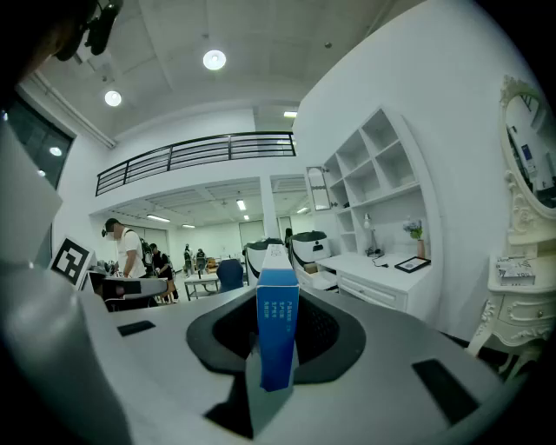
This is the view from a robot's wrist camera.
If I'm looking through this camera, how far away is the blue box at (278, 331)? -> 0.07 m
If I'm looking through this camera, how far away is the surface at (266, 183)? -> 2.54 m
If I'm looking through this camera, how far away is the surface at (338, 217)? -> 1.43 m
If I'm looking through this camera, how far away is the surface at (256, 277)? -> 1.54 m
If I'm looking through this camera, how far away is the surface at (373, 300)? -> 0.57 m
If I'm looking through this camera, how far away is the surface at (320, 149)? -> 1.89 m
Depth to the surface at (318, 207), please. -> 1.42 m
Give the depth of the surface at (323, 164) relative to the camera. -> 1.49 m
